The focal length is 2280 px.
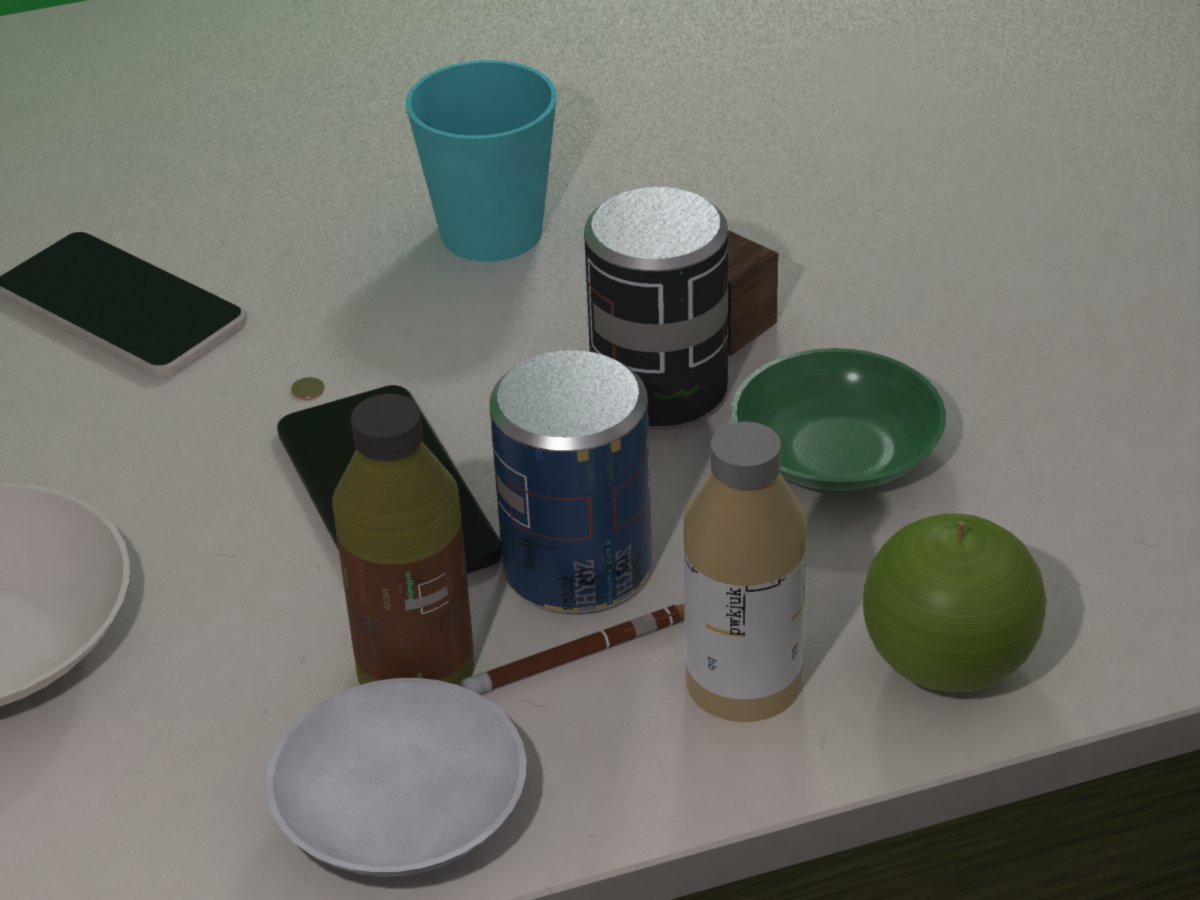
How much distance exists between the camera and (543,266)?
4.382 ft

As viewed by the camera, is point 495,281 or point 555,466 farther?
point 495,281

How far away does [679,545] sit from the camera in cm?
114.4

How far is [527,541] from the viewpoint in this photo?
1.083 meters

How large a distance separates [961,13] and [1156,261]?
0.307 meters

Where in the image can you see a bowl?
(396, 776)

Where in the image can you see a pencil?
(574, 650)

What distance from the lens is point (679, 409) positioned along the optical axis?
1204 mm

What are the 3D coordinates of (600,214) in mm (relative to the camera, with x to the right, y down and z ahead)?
(0, -122, 1178)

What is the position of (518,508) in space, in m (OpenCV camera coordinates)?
(-0.038, 0.027, 1.073)

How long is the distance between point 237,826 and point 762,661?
0.245 m

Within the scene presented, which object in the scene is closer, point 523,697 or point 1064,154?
point 523,697

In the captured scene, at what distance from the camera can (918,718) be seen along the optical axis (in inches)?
41.21

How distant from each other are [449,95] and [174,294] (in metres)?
0.198

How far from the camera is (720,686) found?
1038mm

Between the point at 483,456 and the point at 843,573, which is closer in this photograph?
the point at 843,573

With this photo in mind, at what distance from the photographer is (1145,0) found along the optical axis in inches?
61.23

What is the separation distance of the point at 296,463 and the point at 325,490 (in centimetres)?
3.0

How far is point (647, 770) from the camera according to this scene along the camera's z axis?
40.46 inches
